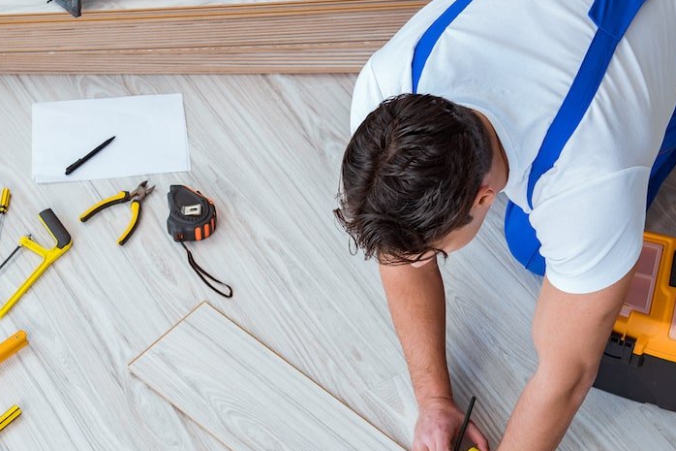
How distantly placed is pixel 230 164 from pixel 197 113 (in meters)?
0.20

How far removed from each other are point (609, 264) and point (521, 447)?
1.58 ft

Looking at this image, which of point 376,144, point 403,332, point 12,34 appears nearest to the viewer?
point 376,144

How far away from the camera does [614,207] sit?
150cm

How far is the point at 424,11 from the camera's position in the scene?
69.8 inches

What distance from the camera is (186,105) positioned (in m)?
2.60

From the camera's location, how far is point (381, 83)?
66.1 inches

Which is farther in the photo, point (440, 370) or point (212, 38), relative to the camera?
point (212, 38)

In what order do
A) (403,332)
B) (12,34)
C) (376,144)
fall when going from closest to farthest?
(376,144) < (403,332) < (12,34)

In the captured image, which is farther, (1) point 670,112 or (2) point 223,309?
(2) point 223,309

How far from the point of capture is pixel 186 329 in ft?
7.25

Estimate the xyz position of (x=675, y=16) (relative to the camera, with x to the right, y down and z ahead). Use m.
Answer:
(0.62, -0.38, 1.74)

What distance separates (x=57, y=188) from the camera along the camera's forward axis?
242cm

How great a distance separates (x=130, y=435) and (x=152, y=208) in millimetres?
619

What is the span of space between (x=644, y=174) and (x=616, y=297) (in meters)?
0.21

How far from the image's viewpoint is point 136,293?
7.46 feet

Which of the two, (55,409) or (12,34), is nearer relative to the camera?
(55,409)

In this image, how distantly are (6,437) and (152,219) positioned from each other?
2.16 feet

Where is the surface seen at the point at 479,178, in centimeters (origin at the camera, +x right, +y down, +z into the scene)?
(22, -7, 148)

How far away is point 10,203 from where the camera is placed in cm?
239

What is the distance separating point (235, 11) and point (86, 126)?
20.4 inches

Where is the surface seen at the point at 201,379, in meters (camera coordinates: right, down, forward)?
(-0.32, 0.36, 2.13)

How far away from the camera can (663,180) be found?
8.03 ft
